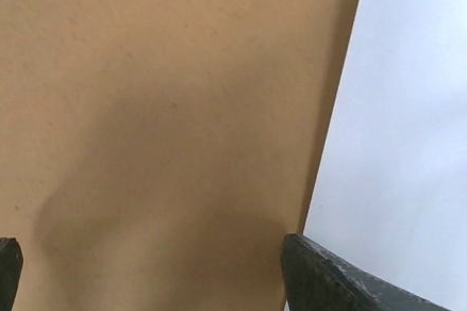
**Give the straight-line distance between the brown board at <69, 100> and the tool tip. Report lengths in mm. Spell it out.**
fifty-seven millimetres

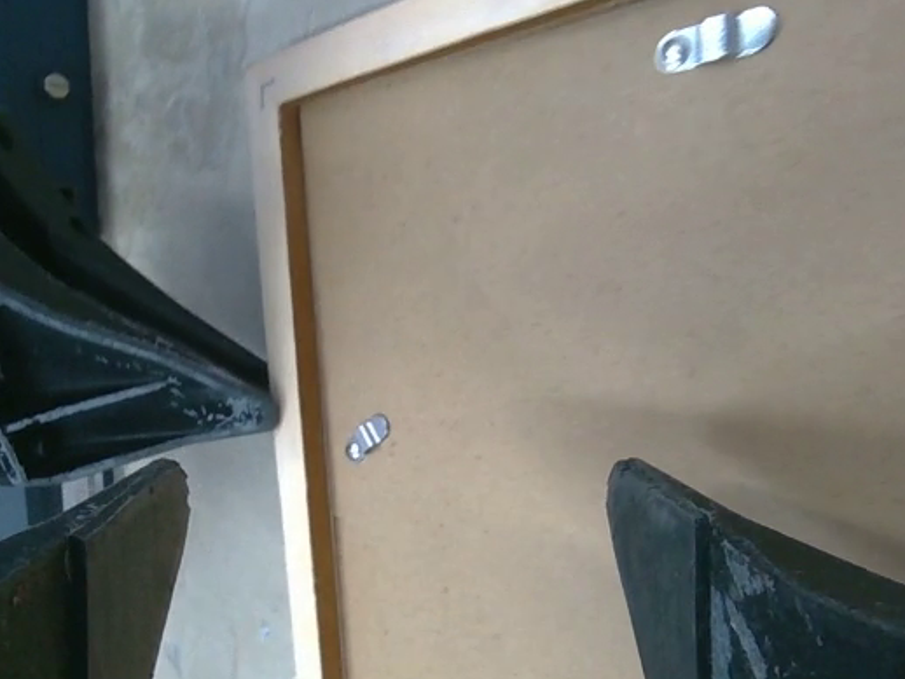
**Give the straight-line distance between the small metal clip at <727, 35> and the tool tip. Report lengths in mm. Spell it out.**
one hundred eight millimetres

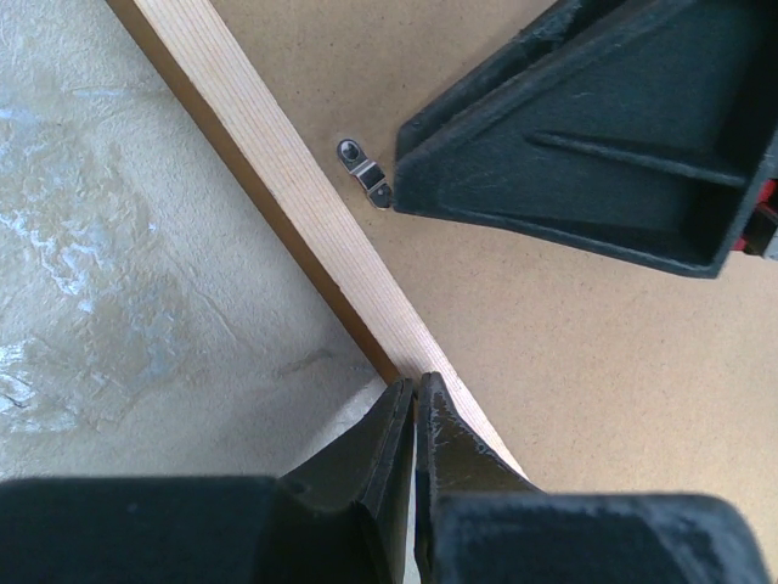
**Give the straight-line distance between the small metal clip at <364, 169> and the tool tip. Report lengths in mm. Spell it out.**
sixty-three millimetres

